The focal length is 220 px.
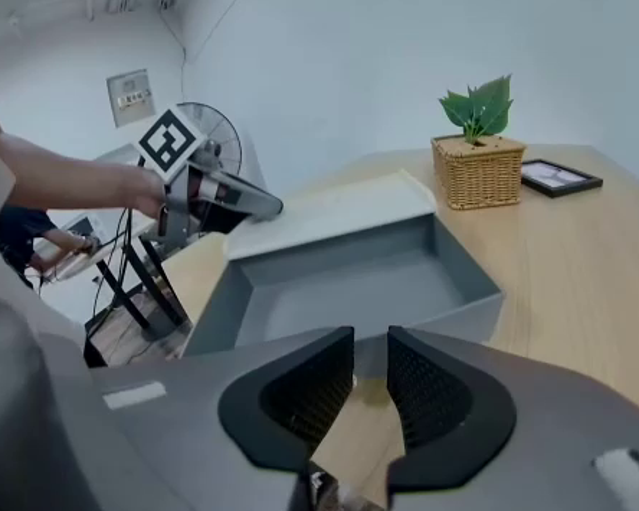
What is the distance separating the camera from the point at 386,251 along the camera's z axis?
247mm

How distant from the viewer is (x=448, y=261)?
0.626 feet

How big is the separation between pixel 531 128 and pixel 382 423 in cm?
98.4

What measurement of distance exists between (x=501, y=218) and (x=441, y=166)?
172 mm

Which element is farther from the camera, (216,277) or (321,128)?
(321,128)

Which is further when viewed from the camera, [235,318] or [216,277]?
[216,277]

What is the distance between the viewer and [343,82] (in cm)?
89.8

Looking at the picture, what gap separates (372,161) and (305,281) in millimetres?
733

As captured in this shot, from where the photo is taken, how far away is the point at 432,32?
50.0 centimetres

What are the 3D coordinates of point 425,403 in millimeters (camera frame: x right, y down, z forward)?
(39, 62, 74)

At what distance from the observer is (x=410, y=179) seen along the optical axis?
0.255 m

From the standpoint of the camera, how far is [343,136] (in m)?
1.082

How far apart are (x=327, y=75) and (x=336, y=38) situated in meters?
0.201

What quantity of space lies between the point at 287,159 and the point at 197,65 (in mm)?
1635

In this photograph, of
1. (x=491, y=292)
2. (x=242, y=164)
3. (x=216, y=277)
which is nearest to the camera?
(x=491, y=292)

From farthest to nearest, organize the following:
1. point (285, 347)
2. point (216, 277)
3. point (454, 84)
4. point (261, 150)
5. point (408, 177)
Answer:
point (261, 150) > point (454, 84) > point (216, 277) > point (408, 177) > point (285, 347)

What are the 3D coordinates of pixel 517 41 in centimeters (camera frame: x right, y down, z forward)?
(63.7, -73.7, 31.9)

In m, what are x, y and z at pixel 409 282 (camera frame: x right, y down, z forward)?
(0.092, 0.031, 0.214)

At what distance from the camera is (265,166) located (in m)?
1.732

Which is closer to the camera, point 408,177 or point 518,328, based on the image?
point 518,328

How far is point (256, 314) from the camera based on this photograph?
256mm

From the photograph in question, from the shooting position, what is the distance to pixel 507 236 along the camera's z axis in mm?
213
